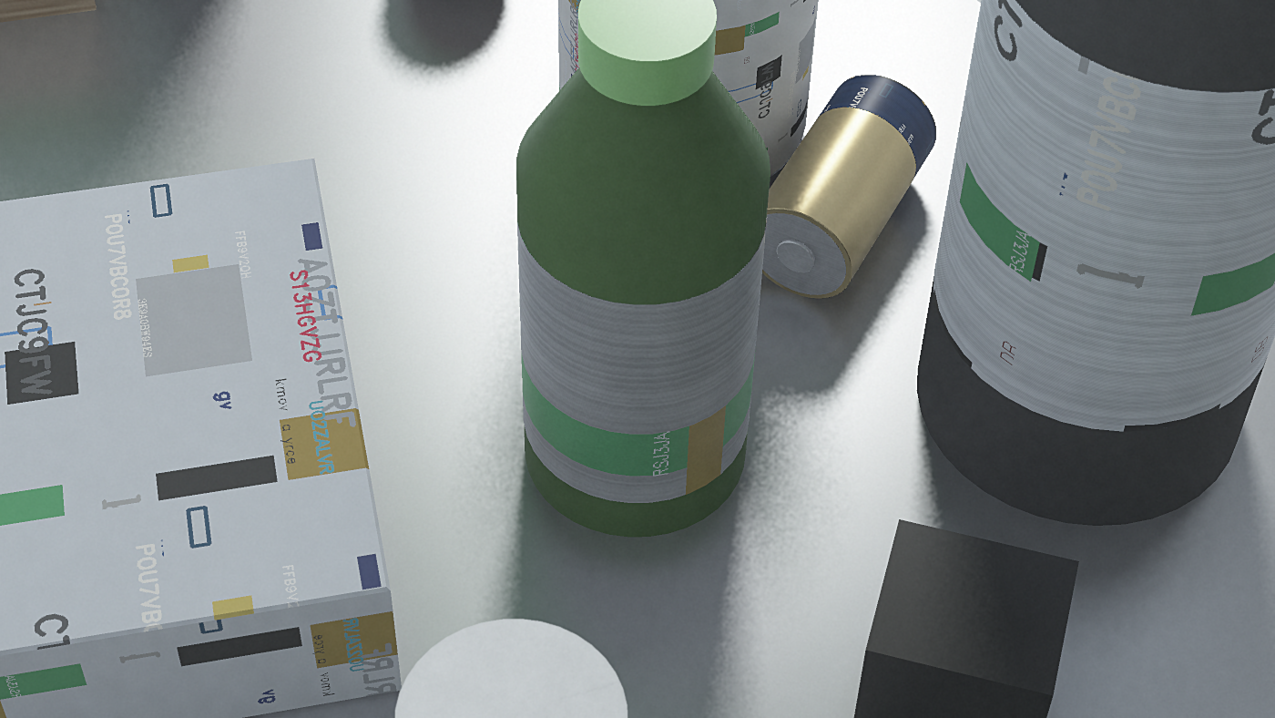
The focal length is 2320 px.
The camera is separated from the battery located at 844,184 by 63.8 centimetres.
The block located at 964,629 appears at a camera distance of 53.1 centimetres.
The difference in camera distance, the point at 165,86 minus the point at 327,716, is 14.0 centimetres.
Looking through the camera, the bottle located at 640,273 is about 52.1 centimetres away.
